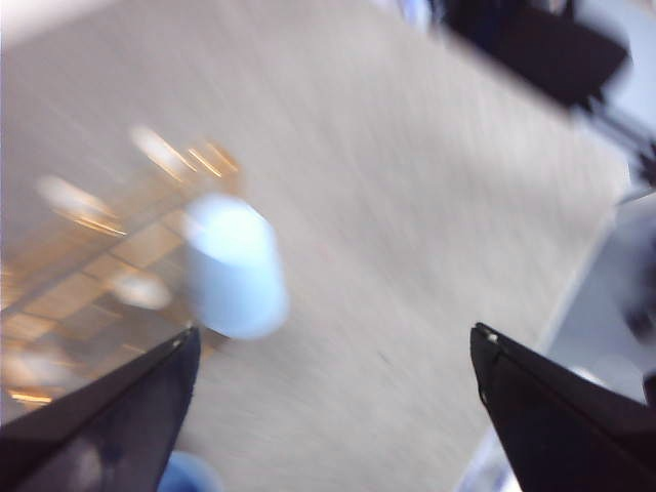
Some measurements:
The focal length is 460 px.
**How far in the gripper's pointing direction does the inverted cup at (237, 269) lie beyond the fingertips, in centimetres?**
22.1 centimetres

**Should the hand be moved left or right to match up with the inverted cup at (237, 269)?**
left

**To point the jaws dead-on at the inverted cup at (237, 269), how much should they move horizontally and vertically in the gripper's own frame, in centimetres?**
left by 7.7 centimetres; down by 7.3 centimetres

